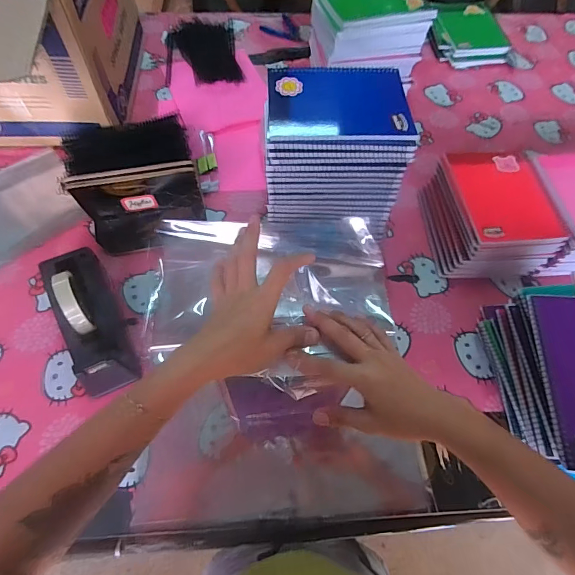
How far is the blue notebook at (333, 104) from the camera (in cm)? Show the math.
Edges: (267, 105), (408, 105)
True size ≈ 20.0 cm
Size in pixels = 408 - 267 = 141 px
Focal length ≈ 390 px
Depth = focal length × true size / size in pixels = 390 × 20.0 / 141 = 55.3 cm
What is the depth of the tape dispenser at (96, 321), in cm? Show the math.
Edges: (67, 252), (116, 390)
True size ≈ 21.5 cm
Size in pixels = √((116 - 67)² + (390 - 252)²) = 146 px
Depth = focal length × true size / size in pixels = 390 × 21.5 / 146 = 57.4 cm
